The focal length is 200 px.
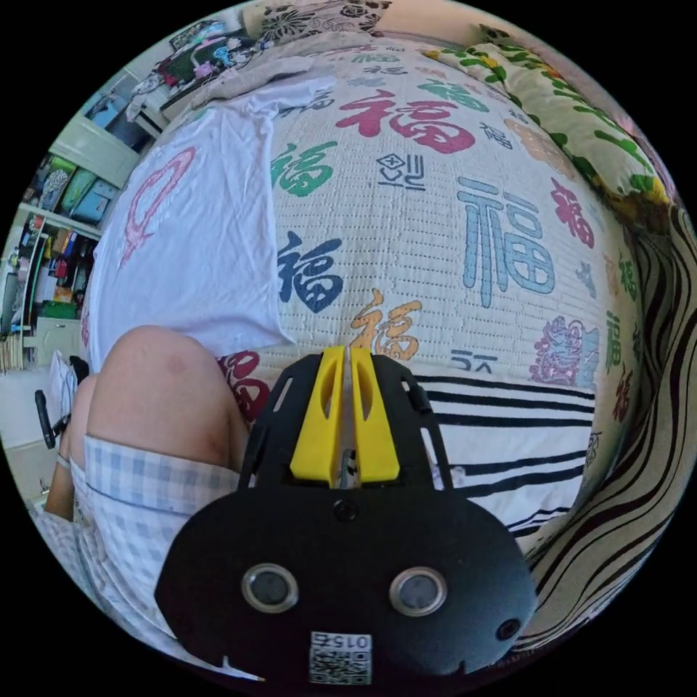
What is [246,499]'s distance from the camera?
4.5 centimetres

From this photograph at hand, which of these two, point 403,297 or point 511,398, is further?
point 403,297

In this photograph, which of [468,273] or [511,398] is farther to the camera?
[468,273]

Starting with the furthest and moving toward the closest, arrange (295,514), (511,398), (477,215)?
(477,215) > (511,398) > (295,514)

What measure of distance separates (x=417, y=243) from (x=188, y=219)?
0.311 m

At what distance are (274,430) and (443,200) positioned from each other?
0.242 metres

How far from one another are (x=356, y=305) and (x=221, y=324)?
14.8 cm

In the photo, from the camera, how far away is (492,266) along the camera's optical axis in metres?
0.161

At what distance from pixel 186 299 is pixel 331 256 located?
18.7 cm

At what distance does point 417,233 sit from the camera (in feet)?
0.546

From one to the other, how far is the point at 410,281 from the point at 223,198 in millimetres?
260

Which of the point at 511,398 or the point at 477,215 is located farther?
the point at 477,215

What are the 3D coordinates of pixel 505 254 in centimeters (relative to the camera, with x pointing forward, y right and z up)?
(15.9, 16.0, 10.1)

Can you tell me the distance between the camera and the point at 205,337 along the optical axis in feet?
0.650

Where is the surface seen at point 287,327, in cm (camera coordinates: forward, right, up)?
(18.6, -5.9, 2.5)

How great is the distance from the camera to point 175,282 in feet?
0.660

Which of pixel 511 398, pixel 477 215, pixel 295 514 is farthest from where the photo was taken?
pixel 477 215

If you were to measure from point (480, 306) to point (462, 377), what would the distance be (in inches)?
2.93

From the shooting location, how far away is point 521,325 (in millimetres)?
161

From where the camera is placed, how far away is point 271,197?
0.180 m

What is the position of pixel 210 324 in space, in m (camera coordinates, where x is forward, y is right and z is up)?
(0.196, -0.157, 0.032)

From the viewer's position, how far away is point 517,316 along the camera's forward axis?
0.529ft

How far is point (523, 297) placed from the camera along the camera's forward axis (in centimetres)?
15.9
